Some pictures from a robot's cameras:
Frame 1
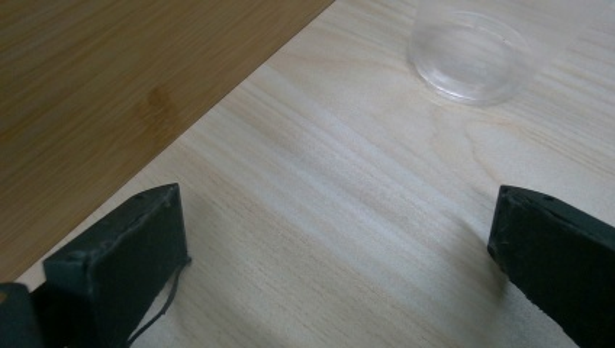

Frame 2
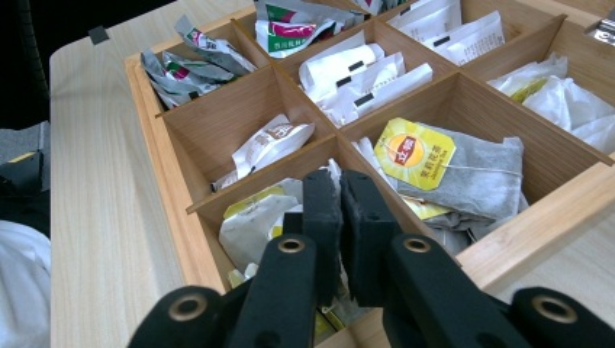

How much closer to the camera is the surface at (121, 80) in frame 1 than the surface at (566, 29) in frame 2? 7.9 centimetres
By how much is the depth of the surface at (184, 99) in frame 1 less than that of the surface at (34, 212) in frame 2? 20.1 centimetres
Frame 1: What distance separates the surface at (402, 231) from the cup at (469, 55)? about 6.4 centimetres
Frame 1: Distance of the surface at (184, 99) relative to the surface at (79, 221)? about 5.1 centimetres
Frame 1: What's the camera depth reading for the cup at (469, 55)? about 10.6 centimetres
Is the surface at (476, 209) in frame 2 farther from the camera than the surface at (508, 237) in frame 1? yes
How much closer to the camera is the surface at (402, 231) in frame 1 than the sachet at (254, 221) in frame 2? 3.8 centimetres
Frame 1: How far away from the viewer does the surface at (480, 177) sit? about 10.7 centimetres
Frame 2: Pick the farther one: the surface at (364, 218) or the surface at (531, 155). the surface at (531, 155)
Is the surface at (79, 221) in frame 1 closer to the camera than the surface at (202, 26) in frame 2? yes
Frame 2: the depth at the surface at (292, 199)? about 13.9 centimetres
